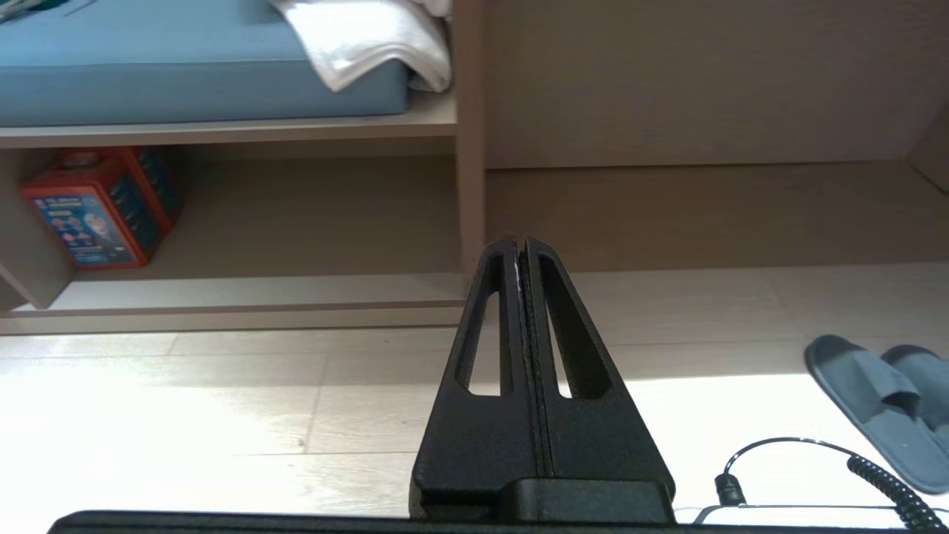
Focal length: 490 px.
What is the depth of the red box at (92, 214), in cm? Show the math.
Physical span: about 19.7 cm
Opposite edges: (68, 168), (120, 267)
Span in the image = sqrt((120 - 68)^2 + (267 - 168)^2) = 112 px
Distance = focal length * physical span / span in the image = 490 * 19.7 / 112 = 86.2 cm
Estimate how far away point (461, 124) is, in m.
0.643
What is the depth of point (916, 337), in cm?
89.0
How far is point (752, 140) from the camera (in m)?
1.238
